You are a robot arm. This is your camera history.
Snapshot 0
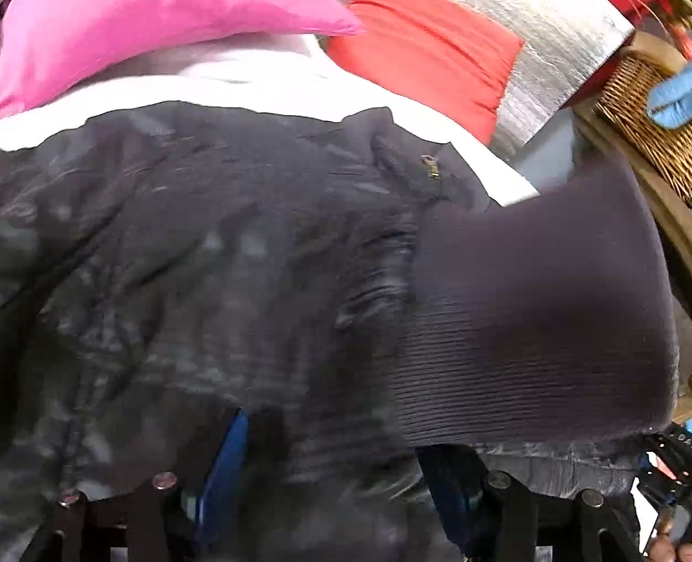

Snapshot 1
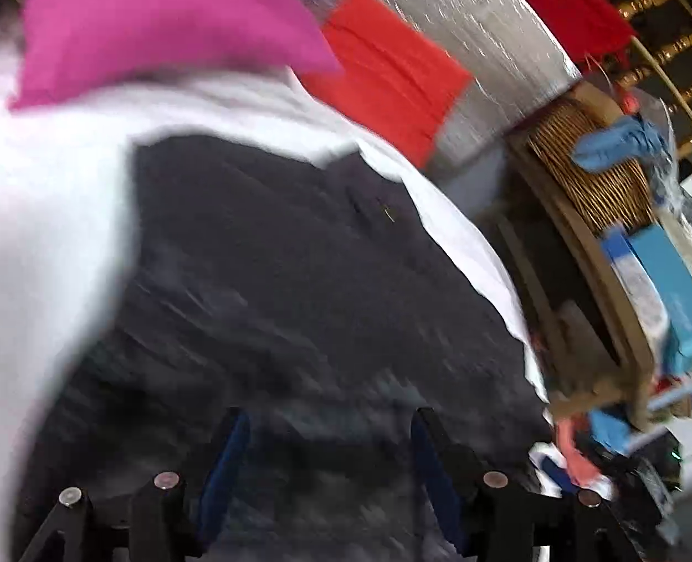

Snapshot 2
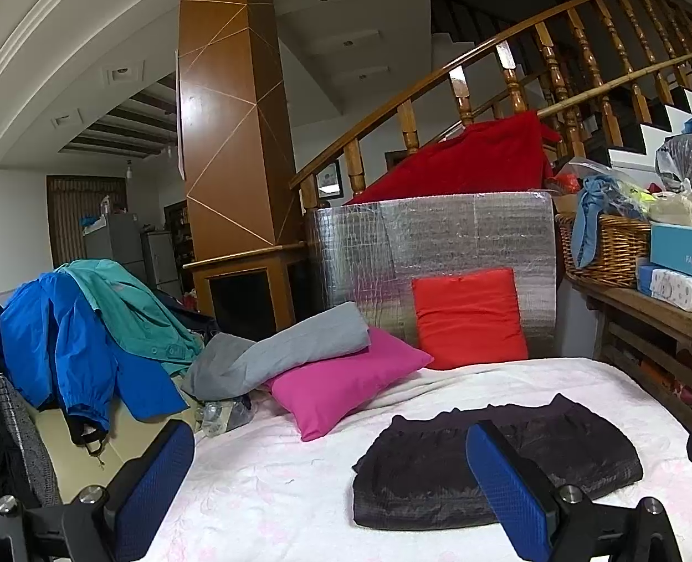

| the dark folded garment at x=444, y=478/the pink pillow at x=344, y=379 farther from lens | The pink pillow. |
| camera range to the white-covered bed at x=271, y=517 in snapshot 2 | 18.5 inches. |
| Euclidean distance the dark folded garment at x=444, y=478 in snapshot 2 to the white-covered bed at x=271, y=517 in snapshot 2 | 11.9 inches. |
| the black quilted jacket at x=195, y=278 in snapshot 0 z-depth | 5.4 inches. |
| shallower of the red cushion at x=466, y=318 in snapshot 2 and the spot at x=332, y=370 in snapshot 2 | The spot at x=332, y=370 in snapshot 2. |
